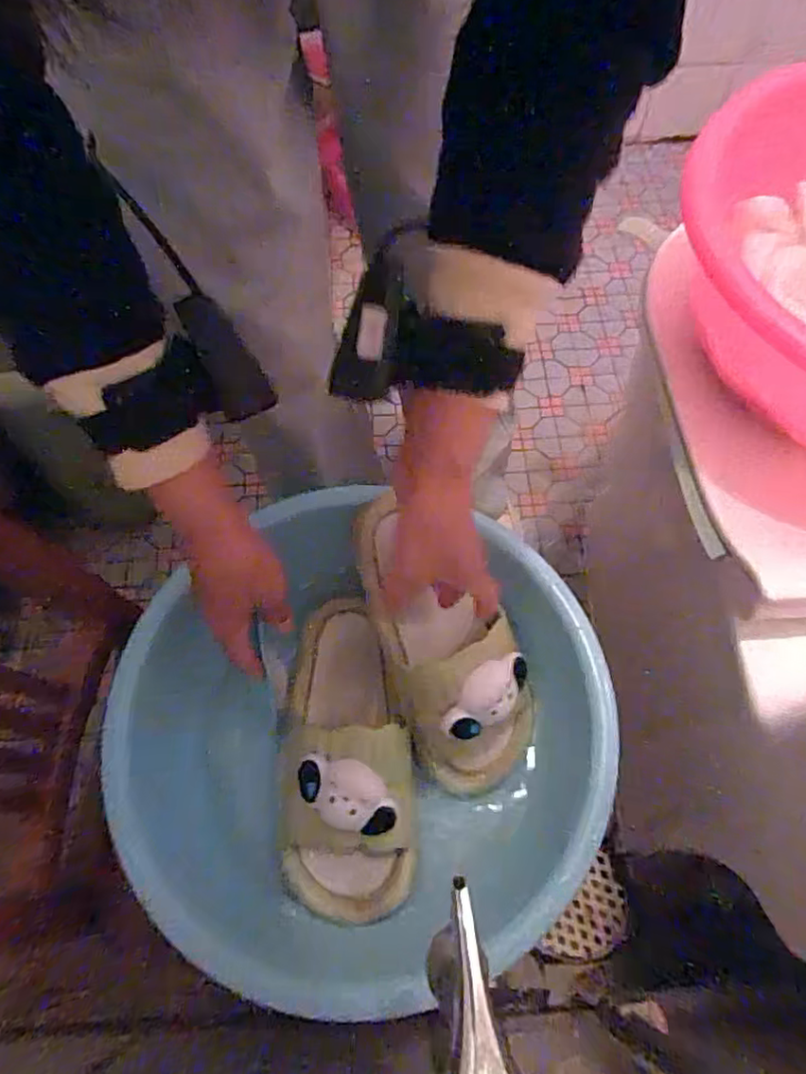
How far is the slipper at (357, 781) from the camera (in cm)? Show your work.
Edge pixels: (348, 598), (348, 923)
Physical size across the line of sight ≈ 24.6 cm
Apparent size = 923 - 598 = 325 px
Focal length ≈ 610 px
Depth = focal length × physical size / apparent size = 610 × 24.6 / 325 = 46.2 cm
